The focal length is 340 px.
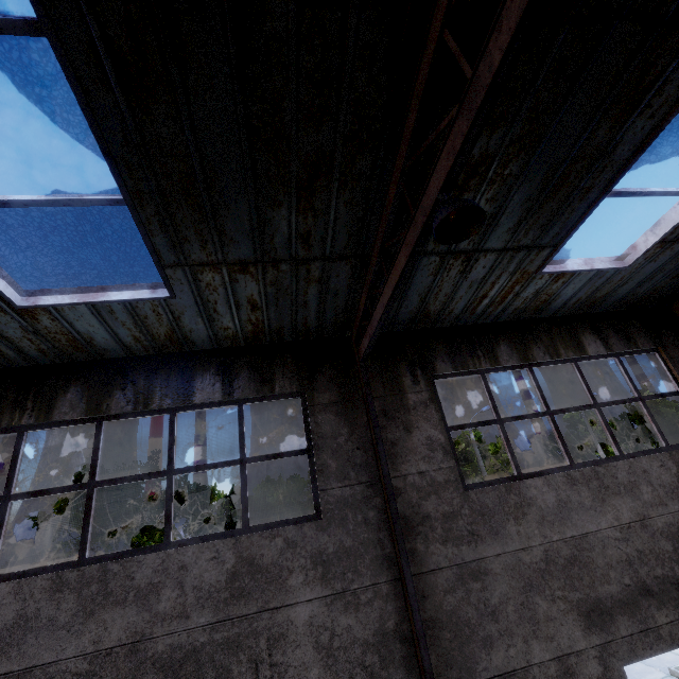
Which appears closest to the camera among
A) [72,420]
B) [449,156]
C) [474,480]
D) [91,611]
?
[449,156]

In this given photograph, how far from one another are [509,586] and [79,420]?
7216mm

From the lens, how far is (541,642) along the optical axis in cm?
489

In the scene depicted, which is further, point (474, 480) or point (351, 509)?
point (474, 480)

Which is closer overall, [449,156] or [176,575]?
[449,156]

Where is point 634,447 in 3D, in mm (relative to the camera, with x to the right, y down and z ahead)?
(32446, 11825, 37281)

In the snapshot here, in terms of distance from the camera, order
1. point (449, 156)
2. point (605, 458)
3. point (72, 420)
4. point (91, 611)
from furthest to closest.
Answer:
point (605, 458) > point (72, 420) > point (91, 611) > point (449, 156)

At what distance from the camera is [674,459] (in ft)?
21.1

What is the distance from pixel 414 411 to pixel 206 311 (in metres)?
3.98

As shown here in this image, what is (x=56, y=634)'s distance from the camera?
4.27 m

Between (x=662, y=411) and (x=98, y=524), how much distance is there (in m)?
56.3

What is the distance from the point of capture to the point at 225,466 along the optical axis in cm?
545

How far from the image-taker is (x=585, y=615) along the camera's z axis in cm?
511

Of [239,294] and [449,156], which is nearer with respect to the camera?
[449,156]

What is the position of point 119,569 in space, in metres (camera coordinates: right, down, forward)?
(-3.01, 3.14, 4.64)

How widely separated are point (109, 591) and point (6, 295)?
4095mm

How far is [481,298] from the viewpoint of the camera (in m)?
6.48

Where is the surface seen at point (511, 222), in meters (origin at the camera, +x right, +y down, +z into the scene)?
(2.49, -1.70, 4.91)

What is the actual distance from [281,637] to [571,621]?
14.0ft

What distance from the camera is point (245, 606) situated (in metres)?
4.64

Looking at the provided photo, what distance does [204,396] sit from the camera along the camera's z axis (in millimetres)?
5840

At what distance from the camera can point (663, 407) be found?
41000 mm

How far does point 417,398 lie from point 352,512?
7.47 ft
